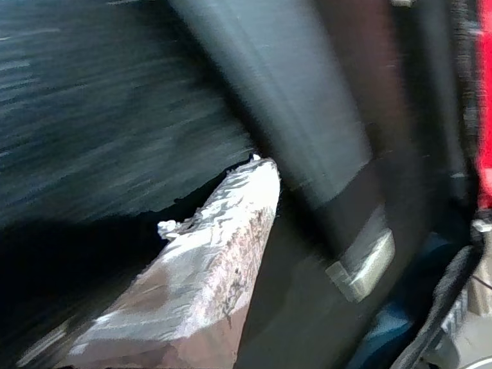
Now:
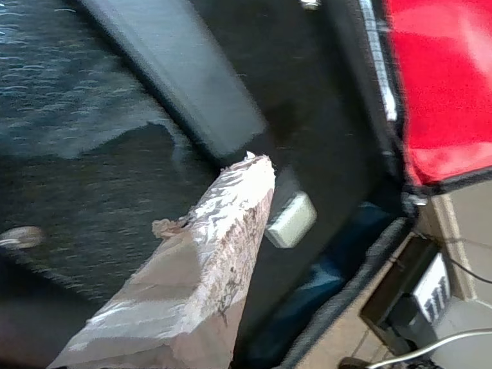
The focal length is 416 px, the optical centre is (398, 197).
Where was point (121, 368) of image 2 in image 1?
on the gripper
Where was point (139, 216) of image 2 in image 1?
hidden
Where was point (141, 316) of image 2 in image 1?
on the gripper
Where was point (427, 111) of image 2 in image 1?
out of view
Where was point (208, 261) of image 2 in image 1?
on the gripper
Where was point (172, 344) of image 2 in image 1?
on the gripper
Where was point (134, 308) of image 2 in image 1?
on the gripper
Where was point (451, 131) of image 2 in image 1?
out of view
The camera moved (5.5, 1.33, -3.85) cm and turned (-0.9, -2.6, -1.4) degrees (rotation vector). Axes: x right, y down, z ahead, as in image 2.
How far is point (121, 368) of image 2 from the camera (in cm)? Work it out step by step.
Match in image 1: it moves with the camera, so can't triangulate
Depth ≈ 6.2 cm
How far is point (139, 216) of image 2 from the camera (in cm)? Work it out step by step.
Match in image 1: hidden, so can't triangulate
Depth ≈ 17.2 cm
